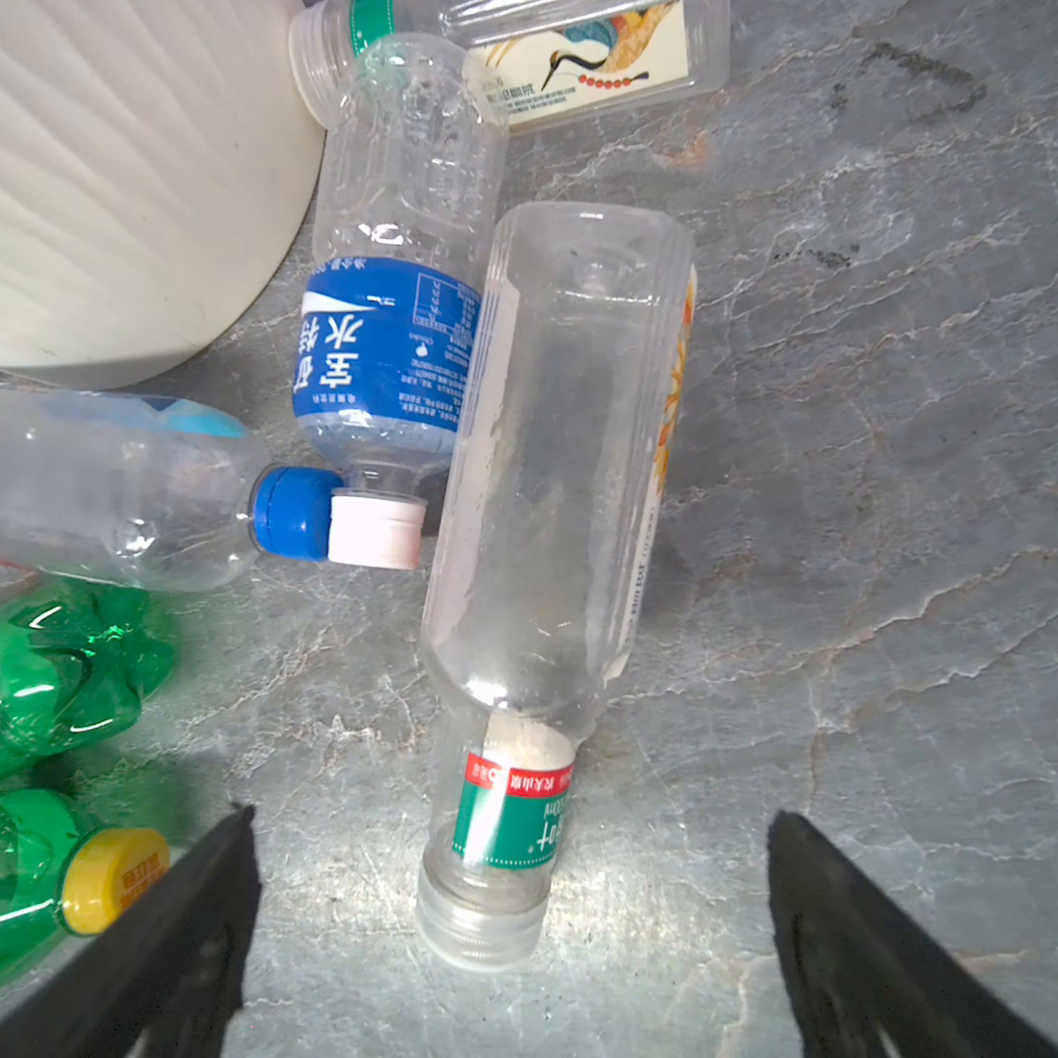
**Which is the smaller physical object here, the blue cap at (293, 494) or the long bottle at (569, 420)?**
the blue cap

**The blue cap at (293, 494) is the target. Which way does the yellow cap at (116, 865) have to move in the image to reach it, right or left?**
right

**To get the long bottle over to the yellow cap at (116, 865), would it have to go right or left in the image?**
left

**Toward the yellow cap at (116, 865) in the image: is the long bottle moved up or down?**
down

